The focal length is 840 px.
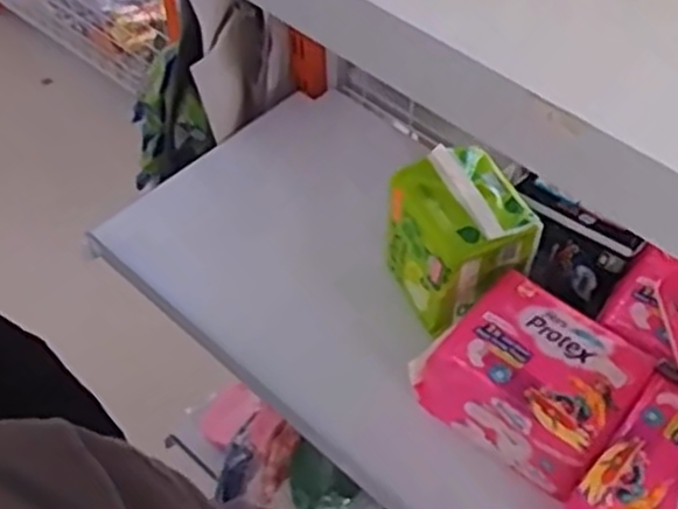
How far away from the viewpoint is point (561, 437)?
1.780 ft

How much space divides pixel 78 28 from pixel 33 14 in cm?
16.1

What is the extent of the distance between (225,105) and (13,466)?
1.960 feet

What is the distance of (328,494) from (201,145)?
1.163ft

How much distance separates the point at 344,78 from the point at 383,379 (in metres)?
0.307

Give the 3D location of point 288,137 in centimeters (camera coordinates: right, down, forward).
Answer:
(-5.1, -11.9, 84.7)

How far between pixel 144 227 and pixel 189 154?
0.273ft

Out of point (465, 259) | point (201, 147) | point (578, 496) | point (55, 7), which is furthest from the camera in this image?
point (55, 7)

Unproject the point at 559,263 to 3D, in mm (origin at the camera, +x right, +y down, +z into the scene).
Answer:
(175, 7, 656)

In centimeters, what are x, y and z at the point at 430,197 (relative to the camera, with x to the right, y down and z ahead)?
(6.9, -4.3, 62.8)

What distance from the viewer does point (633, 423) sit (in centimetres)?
54.3

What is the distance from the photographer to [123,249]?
32.33 inches

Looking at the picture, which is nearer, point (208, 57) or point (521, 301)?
point (521, 301)

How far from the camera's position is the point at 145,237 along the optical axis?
2.726 ft

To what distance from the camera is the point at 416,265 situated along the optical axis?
25.66 inches

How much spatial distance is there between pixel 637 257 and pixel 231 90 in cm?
41.0

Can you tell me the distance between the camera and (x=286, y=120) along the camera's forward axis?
0.838 m

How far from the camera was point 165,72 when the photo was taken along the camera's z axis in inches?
31.31

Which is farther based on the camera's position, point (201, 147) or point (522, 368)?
point (201, 147)

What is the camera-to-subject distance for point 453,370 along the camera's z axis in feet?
1.878

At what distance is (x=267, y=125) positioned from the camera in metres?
0.834

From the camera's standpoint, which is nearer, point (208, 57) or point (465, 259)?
point (465, 259)

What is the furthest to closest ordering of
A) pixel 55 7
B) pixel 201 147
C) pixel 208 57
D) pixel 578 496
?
pixel 55 7 → pixel 201 147 → pixel 208 57 → pixel 578 496
